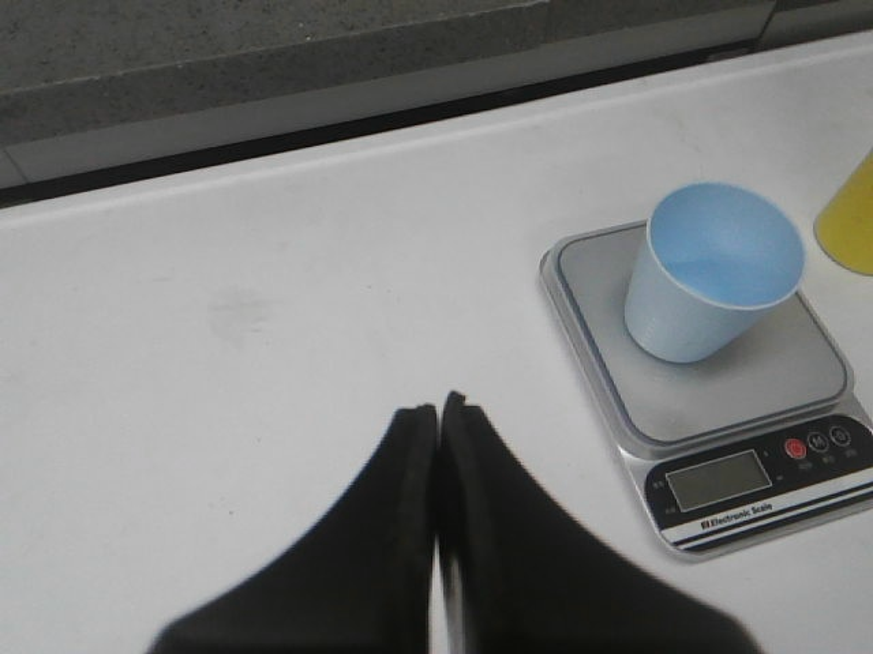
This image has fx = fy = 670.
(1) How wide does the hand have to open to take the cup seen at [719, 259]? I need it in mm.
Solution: About 99 mm.
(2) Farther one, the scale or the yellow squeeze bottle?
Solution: The yellow squeeze bottle.
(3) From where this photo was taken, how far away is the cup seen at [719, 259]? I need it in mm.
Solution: About 363 mm.
